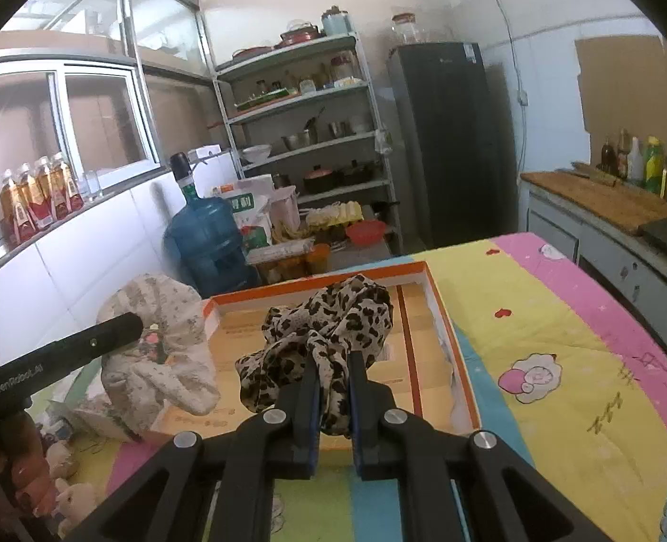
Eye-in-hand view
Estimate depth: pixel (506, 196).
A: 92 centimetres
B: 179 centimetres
B
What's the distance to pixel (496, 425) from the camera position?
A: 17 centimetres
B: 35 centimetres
A
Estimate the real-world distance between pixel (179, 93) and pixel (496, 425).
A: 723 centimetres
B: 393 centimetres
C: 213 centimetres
C
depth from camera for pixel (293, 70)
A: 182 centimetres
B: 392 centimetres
A
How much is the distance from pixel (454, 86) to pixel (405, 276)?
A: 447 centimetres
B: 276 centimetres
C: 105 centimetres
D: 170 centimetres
D
